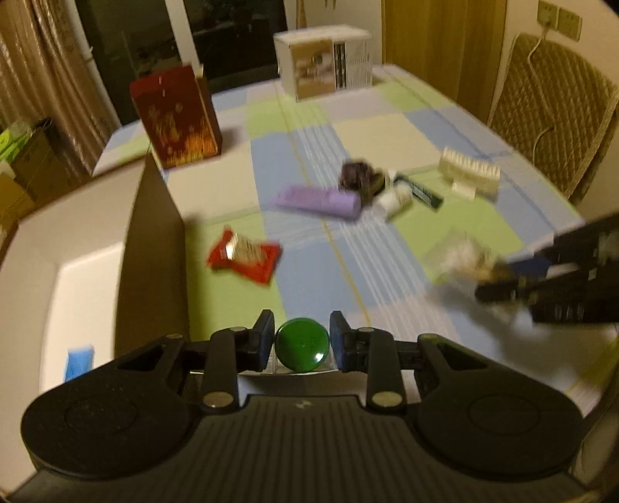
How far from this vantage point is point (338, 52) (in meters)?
0.496

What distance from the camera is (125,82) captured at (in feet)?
4.538

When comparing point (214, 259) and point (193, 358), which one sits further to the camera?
point (214, 259)

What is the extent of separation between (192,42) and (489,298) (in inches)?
70.72

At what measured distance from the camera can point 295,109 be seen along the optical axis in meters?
0.537

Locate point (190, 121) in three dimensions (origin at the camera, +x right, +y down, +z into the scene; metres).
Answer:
(-0.172, -0.192, 0.391)

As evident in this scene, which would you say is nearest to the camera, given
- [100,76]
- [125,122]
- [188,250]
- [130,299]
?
[130,299]

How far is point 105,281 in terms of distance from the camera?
1.024 feet

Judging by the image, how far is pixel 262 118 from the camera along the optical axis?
0.526 m

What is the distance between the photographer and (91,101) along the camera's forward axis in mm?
1155

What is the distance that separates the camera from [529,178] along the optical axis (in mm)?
355

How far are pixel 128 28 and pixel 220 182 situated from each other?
1687 millimetres

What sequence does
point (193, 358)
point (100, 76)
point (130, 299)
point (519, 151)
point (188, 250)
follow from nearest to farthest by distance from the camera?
point (193, 358) < point (130, 299) < point (188, 250) < point (519, 151) < point (100, 76)

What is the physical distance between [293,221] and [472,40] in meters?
0.918

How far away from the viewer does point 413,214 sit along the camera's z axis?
0.332 metres

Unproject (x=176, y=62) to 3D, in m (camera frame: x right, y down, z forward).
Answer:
(-0.780, -1.145, 1.398)

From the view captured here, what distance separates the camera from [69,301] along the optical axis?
29.5cm

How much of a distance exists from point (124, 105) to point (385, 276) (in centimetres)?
202.1

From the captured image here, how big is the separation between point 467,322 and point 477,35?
38.10 inches

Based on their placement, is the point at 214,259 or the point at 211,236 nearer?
the point at 214,259

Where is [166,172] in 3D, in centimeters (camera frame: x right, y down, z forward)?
(-23.5, -12.7, 44.8)

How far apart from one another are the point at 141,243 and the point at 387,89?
607 millimetres

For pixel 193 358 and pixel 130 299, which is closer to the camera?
pixel 193 358
